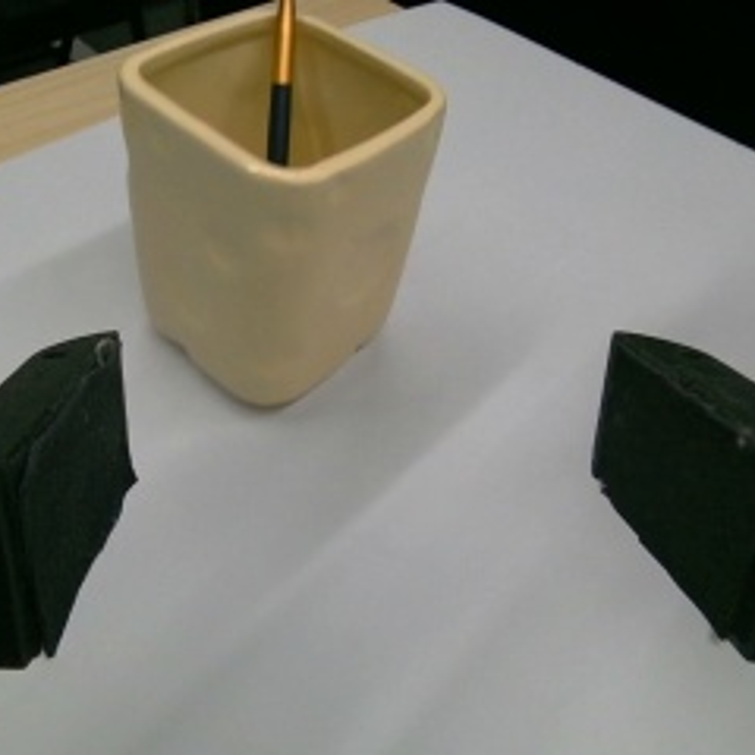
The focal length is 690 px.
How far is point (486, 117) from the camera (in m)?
0.423
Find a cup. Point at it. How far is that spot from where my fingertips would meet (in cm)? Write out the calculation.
Where the fingertips would meet: pixel (378, 422), depth ≈ 11.4 cm
Cup: pixel (272, 243), depth ≈ 19.5 cm
Forward = object depth − fingertip depth = 19.5 − 11.4 = 8.1 cm
Right of the fingertips ≈ -2.3 cm
Down from the fingertips ≈ -4.6 cm
Distance = √(forward² + right² + down²) = √(8.1² + (-2.3)² + (-4.6)²) = 9.6 cm
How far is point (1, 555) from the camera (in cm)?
7.0
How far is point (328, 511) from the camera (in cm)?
24.2
